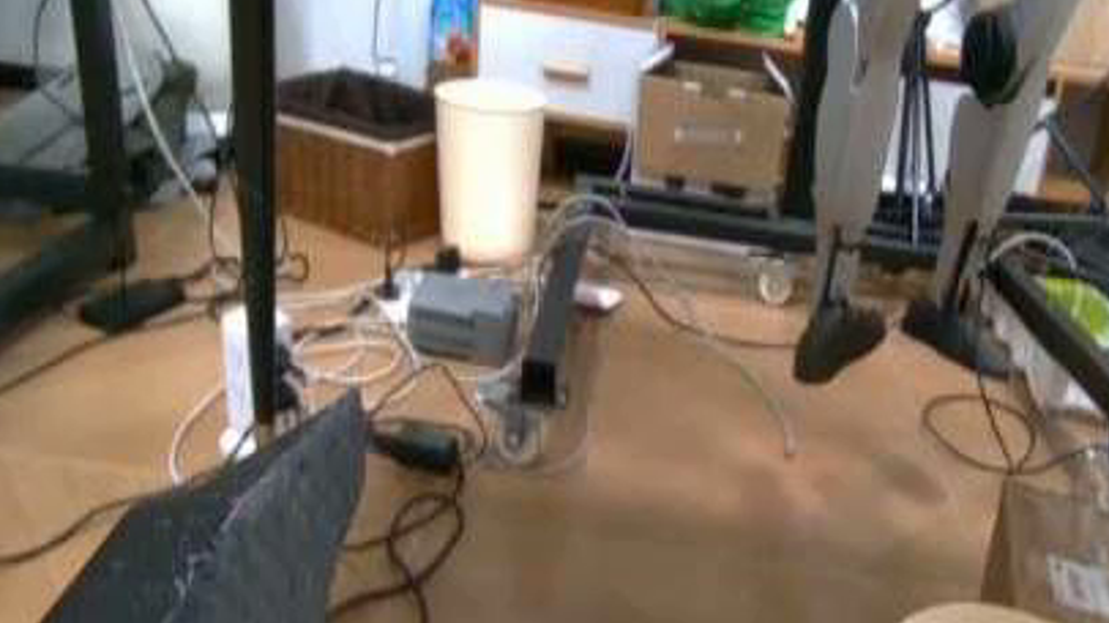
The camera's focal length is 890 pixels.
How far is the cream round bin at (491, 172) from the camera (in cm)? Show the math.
Physical span ≈ 21.7 cm
Opposite edges: (438, 172), (539, 172)
Apparent span = 539 − 438 = 101 px
Depth = focal length × physical span ÷ apparent span = 890 × 21.7 ÷ 101 = 191.2 cm
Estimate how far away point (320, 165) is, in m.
1.98
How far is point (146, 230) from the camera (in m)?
1.90
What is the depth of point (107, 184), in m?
1.68
